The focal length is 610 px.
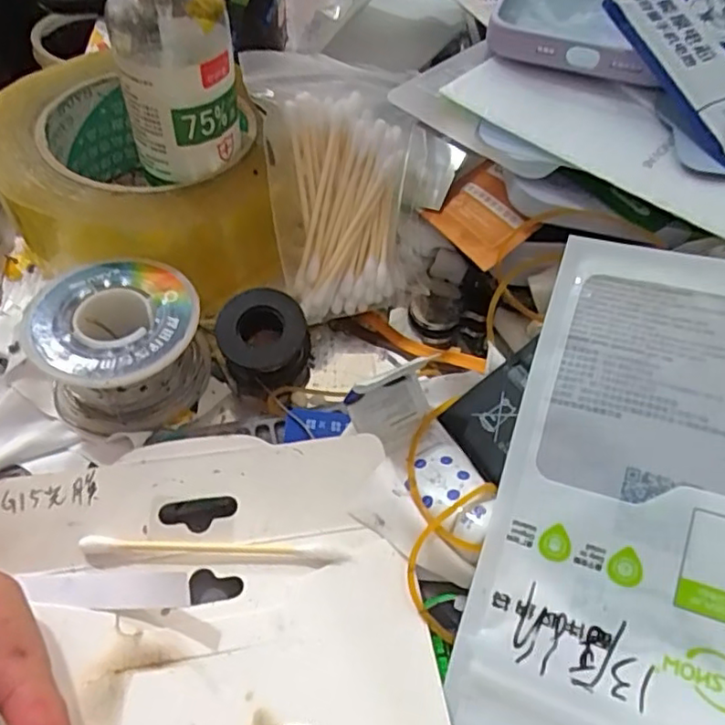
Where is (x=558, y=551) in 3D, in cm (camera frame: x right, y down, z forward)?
(5.2, 5.0, 16.3)

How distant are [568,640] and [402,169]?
17.0 cm

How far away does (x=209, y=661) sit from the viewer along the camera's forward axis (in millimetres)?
160

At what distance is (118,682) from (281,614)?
0.142 ft

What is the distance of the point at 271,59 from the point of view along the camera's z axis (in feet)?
0.77

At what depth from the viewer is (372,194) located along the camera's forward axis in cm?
23.2

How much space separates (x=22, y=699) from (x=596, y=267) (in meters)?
0.19

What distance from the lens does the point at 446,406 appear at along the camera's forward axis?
21.2 centimetres

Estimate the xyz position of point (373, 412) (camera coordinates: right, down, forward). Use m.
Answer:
(0.003, 0.016, 0.202)

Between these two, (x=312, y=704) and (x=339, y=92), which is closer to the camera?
(x=312, y=704)

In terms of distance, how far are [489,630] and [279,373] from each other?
0.11 m

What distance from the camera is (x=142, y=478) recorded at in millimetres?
181

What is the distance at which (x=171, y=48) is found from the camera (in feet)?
0.65

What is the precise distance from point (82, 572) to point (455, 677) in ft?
0.35

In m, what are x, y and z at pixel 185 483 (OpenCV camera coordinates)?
(-0.053, 0.036, 0.183)

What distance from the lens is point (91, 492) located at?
17.9cm

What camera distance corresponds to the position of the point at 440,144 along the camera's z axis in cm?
24.6

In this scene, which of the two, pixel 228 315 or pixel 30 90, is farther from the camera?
pixel 30 90

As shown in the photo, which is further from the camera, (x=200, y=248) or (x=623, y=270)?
(x=200, y=248)

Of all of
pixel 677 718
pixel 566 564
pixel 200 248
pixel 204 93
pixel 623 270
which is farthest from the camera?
pixel 200 248

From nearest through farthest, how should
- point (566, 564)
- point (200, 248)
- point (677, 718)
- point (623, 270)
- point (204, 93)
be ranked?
1. point (677, 718)
2. point (566, 564)
3. point (623, 270)
4. point (204, 93)
5. point (200, 248)

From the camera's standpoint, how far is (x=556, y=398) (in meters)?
0.17

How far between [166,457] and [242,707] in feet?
0.23
